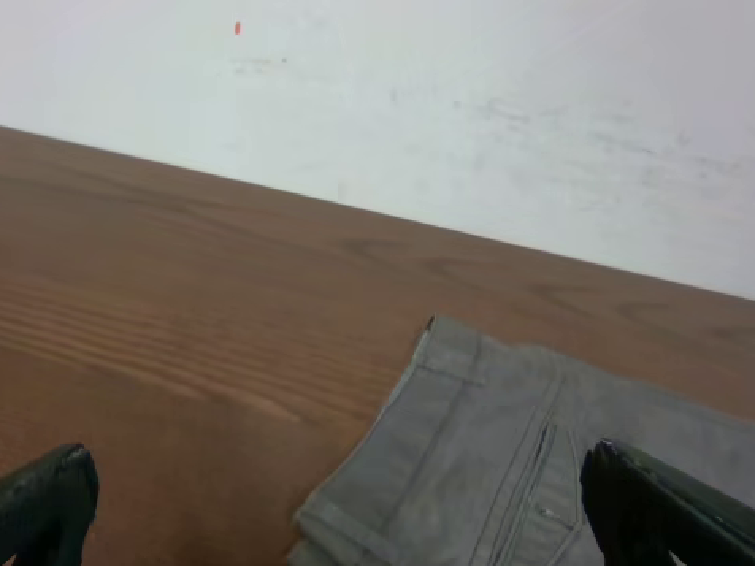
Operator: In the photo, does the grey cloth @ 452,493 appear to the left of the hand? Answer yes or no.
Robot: no
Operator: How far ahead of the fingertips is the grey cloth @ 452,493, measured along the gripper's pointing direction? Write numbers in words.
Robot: one hundred forty-two millimetres
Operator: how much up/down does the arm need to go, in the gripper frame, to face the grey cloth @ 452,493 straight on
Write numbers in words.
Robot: one hundred sixty-five millimetres down
